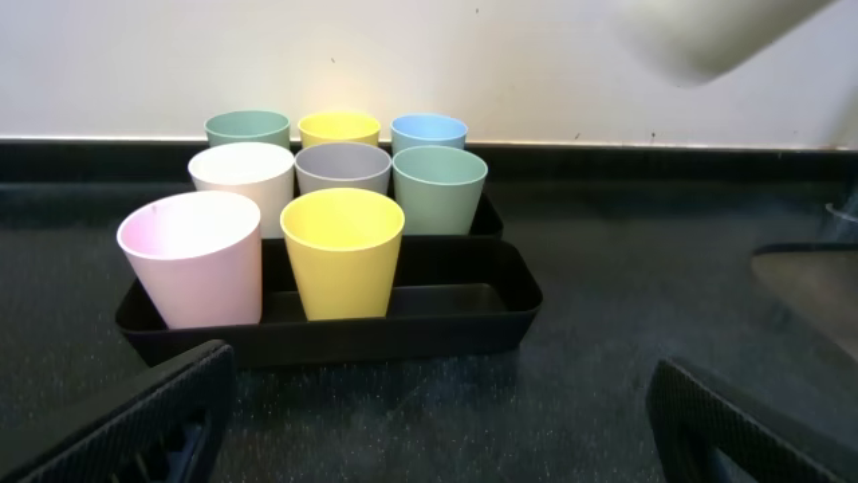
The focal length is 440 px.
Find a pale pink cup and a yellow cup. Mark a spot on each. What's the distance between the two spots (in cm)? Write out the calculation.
Pale pink cup: pixel (189, 239), depth ≈ 27.3 cm
Yellow cup: pixel (341, 222), depth ≈ 30.1 cm
Gap across the image ≈ 9.2 cm
Depth gap = 30.1 - 27.3 = 2.8 cm
Straight-line distance = sqrt(gap across the image^2 + depth gap^2) = sqrt(9.2^2 + 2.8^2) = 9.6 cm
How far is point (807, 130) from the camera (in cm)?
56.1
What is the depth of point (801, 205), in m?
0.53
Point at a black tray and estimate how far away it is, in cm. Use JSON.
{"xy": [465, 299], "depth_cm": 33.6}
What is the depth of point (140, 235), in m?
0.24
